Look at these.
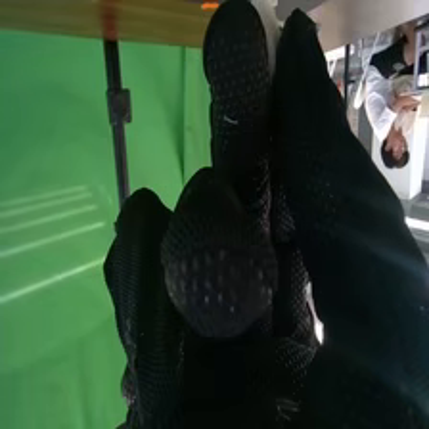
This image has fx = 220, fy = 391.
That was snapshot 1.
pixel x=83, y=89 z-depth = 100.1 centimetres
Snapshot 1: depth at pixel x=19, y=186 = 91.2 centimetres
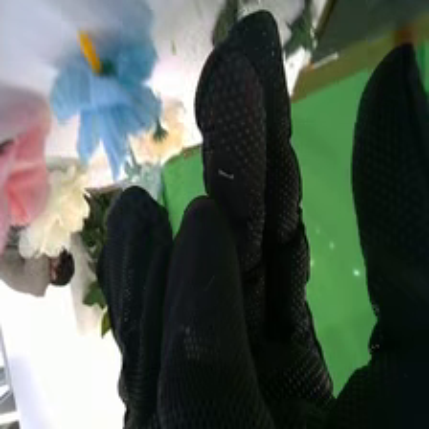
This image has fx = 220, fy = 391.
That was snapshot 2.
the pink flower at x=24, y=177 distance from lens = 11.0 centimetres
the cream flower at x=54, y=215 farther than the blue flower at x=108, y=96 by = 9.5 centimetres
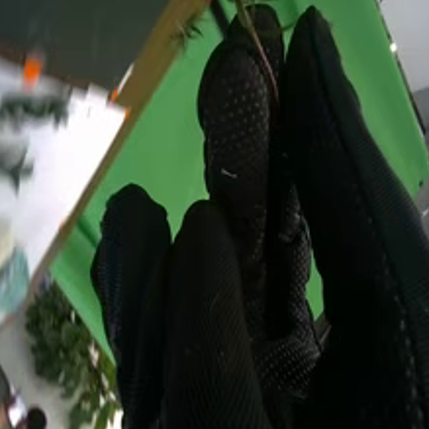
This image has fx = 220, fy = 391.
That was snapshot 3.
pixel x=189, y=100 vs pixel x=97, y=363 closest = pixel x=189, y=100
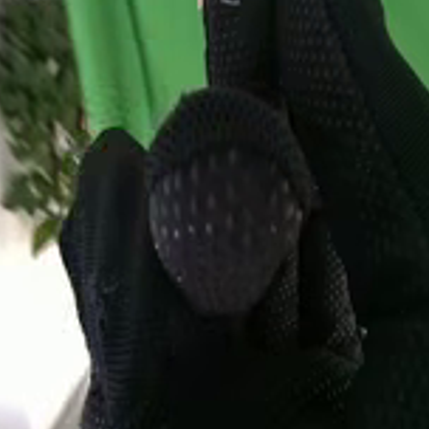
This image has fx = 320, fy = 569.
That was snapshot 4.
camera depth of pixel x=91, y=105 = 129.0 centimetres
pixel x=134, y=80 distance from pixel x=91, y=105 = 17.8 centimetres
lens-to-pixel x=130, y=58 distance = 129.4 centimetres
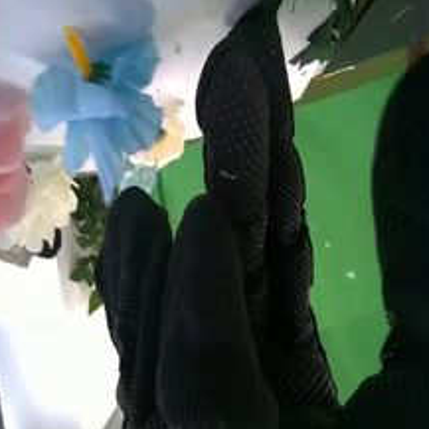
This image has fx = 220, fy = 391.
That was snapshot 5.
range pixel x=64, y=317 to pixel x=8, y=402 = 91.2 centimetres
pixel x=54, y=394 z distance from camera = 261.5 centimetres
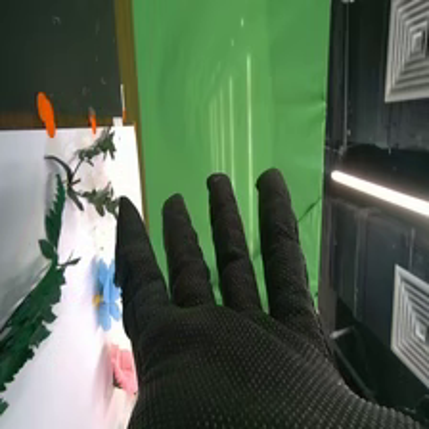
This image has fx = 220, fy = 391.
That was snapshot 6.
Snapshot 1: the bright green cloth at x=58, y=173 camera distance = 98.3 centimetres
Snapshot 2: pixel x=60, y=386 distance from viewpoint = 259.4 centimetres
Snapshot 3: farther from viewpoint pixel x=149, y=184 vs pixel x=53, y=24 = pixel x=149, y=184
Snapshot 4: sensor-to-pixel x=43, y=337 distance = 297.3 centimetres
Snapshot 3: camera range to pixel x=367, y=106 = 119.2 centimetres
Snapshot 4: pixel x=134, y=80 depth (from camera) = 130.6 centimetres
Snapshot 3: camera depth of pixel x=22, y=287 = 27.2 centimetres
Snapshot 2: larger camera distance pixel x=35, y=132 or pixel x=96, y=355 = pixel x=96, y=355
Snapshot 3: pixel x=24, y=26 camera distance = 14.2 centimetres
